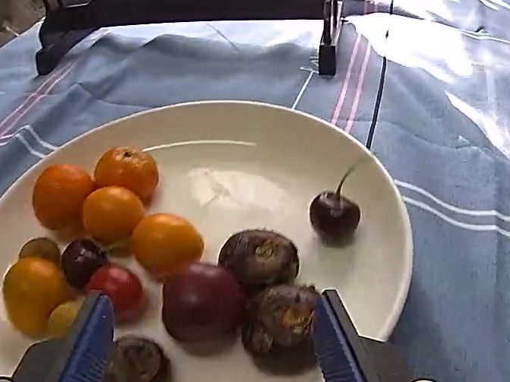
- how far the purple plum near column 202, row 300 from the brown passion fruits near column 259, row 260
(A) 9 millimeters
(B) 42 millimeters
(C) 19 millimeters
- B
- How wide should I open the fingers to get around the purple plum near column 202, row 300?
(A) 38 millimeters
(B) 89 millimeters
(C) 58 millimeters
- A
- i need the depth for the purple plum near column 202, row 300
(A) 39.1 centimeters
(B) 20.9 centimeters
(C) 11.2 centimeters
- B
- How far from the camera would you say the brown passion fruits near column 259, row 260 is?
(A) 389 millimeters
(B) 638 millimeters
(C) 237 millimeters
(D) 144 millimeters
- C
